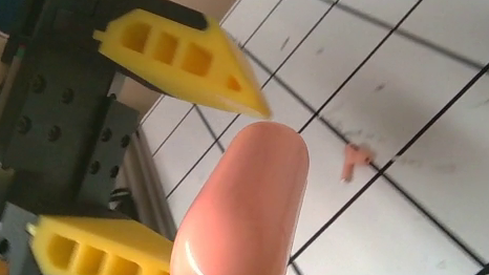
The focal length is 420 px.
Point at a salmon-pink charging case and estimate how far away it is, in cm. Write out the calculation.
Pixel: (242, 219)
Edges: (175, 236), (288, 261)
Span in the image = √((288 − 175)² + (261 − 236)²) = 116 px
Real span ≈ 2.1 cm
Depth = focal length × real span ÷ span in the image = 420 × 2.1 ÷ 116 = 7.6 cm
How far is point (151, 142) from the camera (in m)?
0.63
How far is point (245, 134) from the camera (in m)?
0.10
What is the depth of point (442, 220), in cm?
26.5
